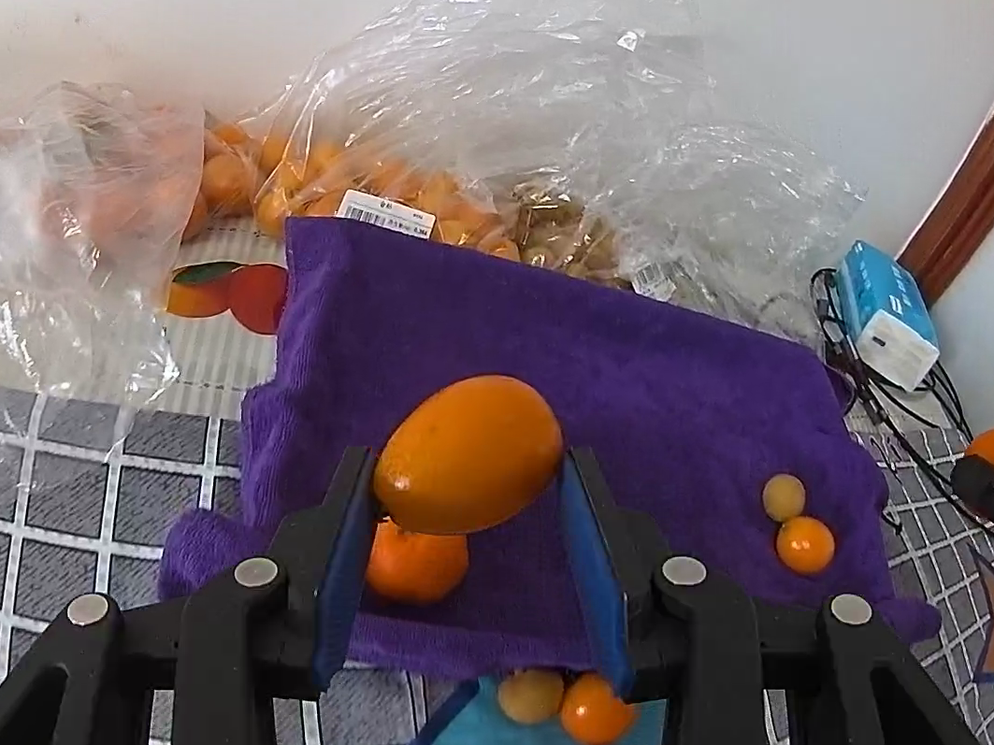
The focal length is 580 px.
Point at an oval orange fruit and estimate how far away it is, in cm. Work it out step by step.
Location: (479, 450)
Opposite edges: (391, 515), (545, 402)
Apparent span = sqrt((545 - 391)**2 + (515 - 402)**2) = 191 px
True span ~ 3.9 cm
Distance = focal length * true span / apparent span = 580 * 3.9 / 191 = 11.8 cm
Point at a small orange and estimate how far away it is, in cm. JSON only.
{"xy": [594, 715], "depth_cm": 17.5}
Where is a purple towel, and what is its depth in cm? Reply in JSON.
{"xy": [692, 408], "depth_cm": 32.9}
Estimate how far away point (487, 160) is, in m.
0.365
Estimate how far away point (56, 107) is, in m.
0.241
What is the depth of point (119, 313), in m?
0.231
